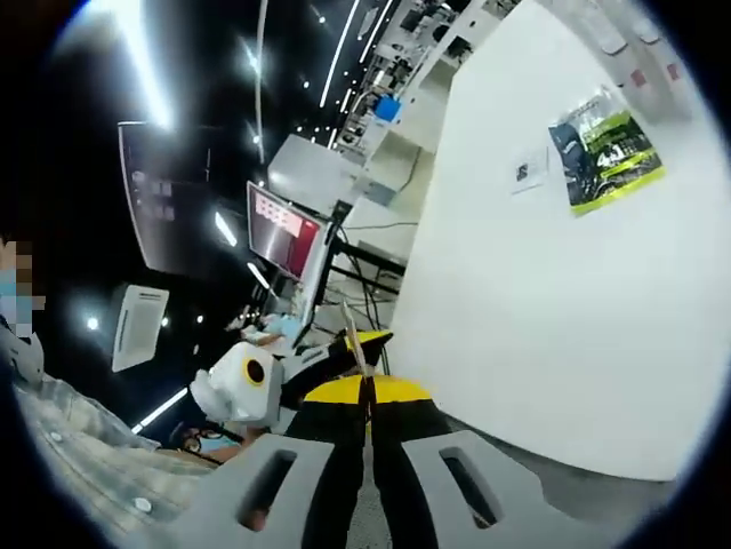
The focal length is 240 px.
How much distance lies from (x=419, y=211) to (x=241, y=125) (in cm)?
294.5

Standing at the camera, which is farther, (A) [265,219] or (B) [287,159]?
(B) [287,159]

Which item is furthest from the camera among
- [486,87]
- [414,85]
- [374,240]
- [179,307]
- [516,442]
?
[179,307]

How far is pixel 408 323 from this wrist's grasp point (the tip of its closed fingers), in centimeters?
29.9

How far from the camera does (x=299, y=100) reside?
3.963 metres

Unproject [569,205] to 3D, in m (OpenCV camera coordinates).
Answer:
(0.204, -0.066, 0.175)

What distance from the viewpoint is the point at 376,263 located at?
807 millimetres

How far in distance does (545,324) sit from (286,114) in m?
5.213

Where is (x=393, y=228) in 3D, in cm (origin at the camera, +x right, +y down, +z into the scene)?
(23.1, -38.2, 216.0)

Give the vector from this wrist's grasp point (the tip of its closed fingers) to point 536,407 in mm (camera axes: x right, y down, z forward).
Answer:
(128, 59, 12)

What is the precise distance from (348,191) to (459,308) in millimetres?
4639

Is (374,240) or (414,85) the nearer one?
(374,240)

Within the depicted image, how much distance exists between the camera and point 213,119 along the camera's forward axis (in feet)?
7.097

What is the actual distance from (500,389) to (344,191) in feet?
15.647

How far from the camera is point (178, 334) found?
2974mm

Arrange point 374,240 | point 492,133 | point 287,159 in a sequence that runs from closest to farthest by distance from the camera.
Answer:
point 492,133
point 374,240
point 287,159

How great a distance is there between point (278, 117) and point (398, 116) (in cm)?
261.7

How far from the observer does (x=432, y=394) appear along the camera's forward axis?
0.277 meters

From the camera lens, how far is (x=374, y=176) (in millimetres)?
3698

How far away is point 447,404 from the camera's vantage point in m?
0.243

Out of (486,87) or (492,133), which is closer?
(492,133)

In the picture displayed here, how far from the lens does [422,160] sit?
3439 millimetres

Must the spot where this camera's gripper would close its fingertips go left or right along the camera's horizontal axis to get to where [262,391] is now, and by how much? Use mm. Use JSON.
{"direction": "left", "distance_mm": 107}

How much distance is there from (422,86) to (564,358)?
2814 mm

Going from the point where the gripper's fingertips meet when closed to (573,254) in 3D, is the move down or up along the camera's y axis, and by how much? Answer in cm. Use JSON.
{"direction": "up", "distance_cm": 7.0}

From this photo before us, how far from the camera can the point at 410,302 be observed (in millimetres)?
443

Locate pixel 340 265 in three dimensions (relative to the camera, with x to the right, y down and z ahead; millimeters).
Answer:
(-215, -36, 1922)
